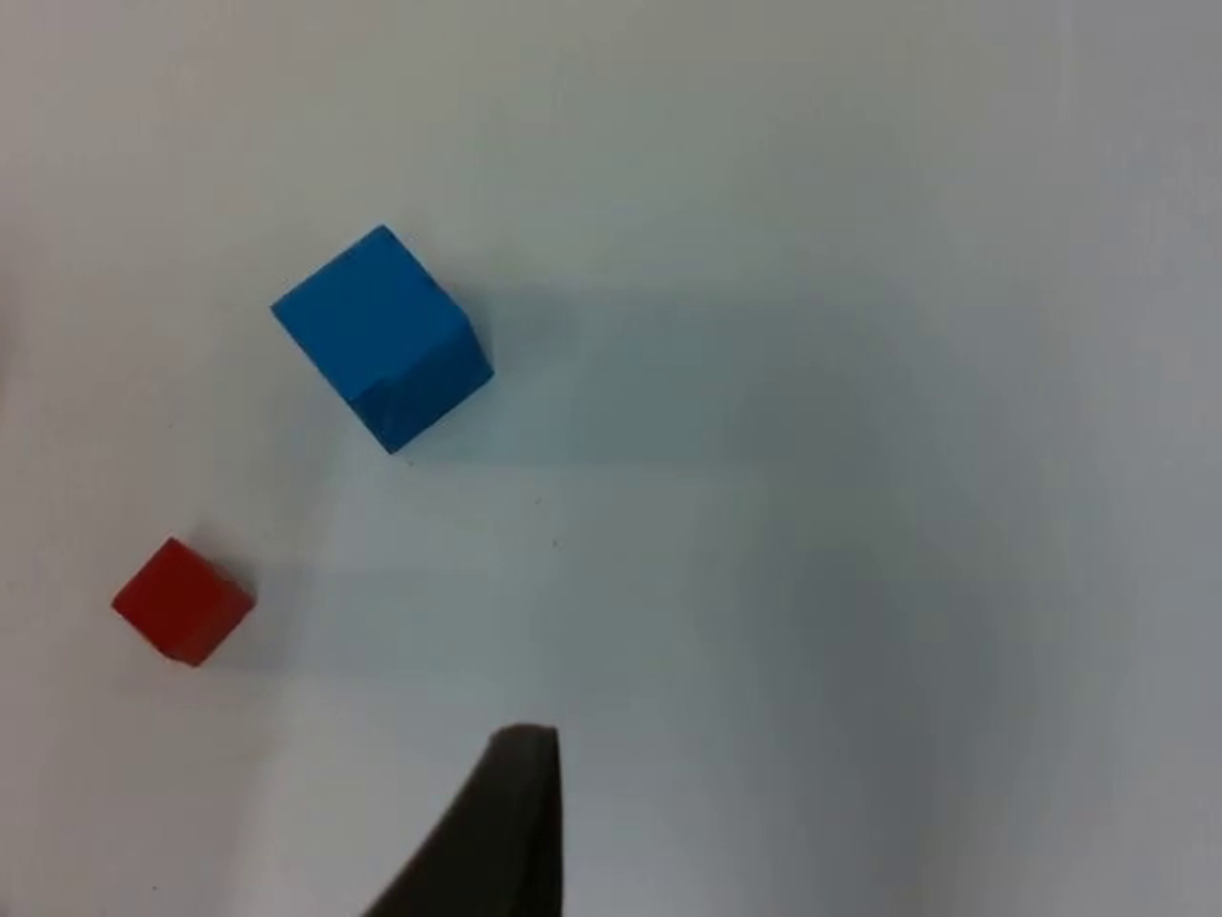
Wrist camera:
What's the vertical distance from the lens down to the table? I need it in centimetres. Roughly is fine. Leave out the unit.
39
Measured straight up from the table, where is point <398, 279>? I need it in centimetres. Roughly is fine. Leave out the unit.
5
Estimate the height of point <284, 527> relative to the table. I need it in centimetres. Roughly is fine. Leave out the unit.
0
